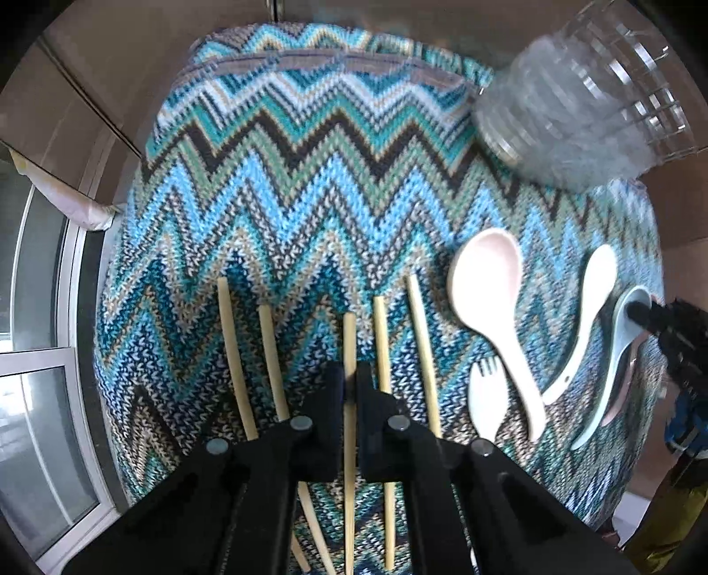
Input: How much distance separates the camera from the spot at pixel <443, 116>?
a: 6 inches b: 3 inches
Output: a: 6 inches
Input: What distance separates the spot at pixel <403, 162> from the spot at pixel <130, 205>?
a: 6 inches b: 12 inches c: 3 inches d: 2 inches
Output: a: 6 inches
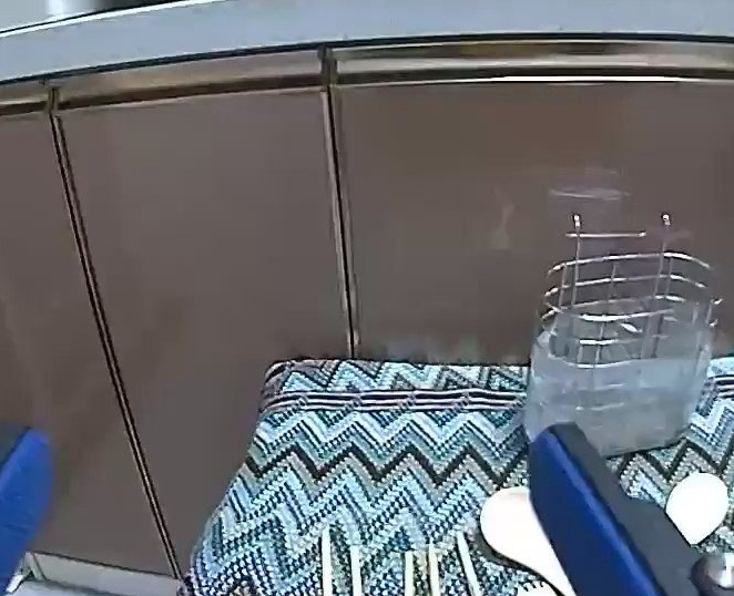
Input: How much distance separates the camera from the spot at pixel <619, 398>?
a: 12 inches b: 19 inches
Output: b: 19 inches
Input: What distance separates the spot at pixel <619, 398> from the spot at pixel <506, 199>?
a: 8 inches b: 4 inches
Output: a: 8 inches
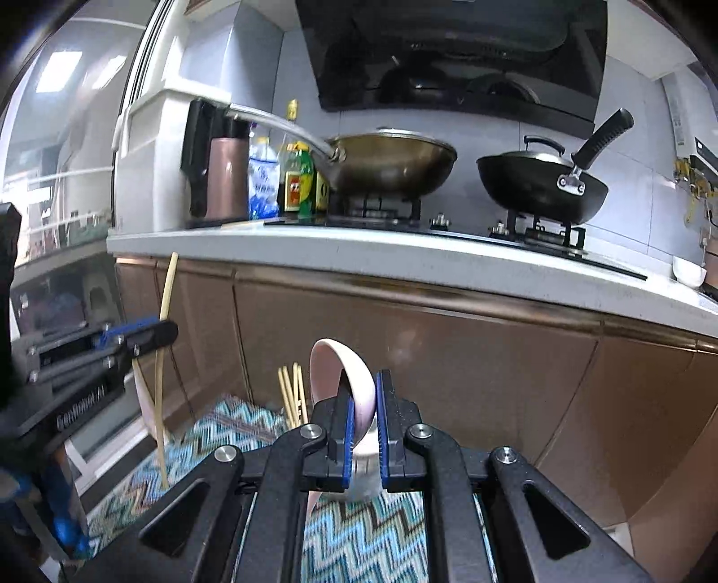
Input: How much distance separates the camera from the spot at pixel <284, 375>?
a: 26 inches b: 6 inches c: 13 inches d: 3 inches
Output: c: 13 inches
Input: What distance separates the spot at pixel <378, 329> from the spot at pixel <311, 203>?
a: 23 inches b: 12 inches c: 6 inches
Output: a: 23 inches
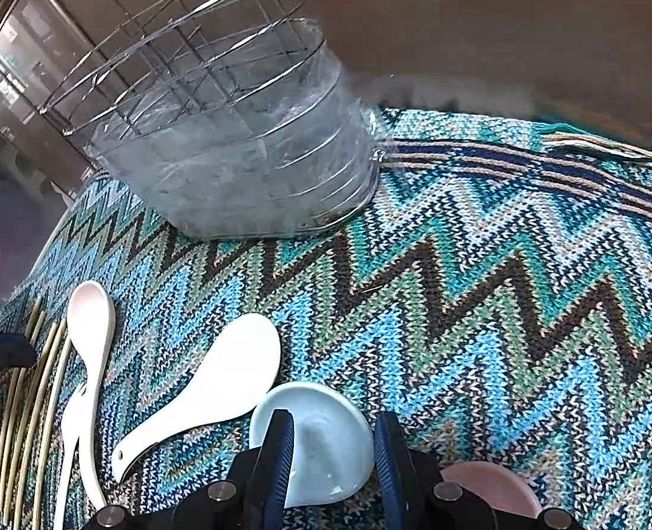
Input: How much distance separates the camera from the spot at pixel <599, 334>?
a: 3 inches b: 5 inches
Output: b: 5 inches
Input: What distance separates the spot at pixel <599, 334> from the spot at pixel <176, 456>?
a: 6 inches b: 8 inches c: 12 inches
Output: b: 8 inches
